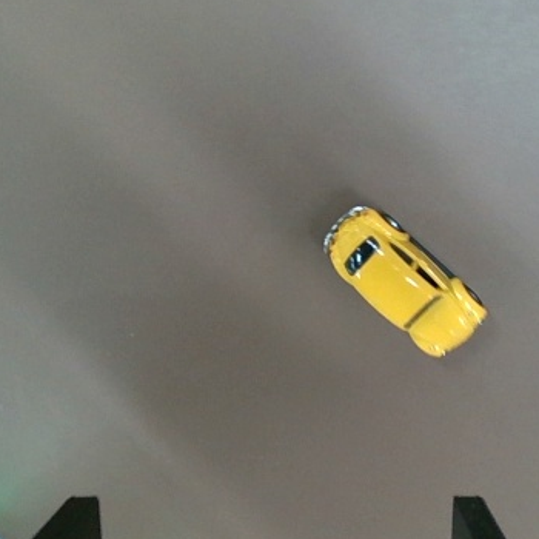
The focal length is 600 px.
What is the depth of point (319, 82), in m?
0.358
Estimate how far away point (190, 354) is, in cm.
43.8
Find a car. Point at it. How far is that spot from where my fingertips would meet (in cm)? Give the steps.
Where the fingertips would meet: pixel (278, 508), depth ≈ 16.4 cm
Car: pixel (408, 282), depth ≈ 34.9 cm
Forward = object depth − fingertip depth = 34.9 − 16.4 = 18.5 cm
Right of the fingertips ≈ 6.4 cm
Down from the fingertips ≈ -6.2 cm
Distance = √(forward² + right² + down²) = √(18.5² + 6.4² + (-6.2)²) = 20.5 cm
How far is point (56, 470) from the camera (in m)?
0.502
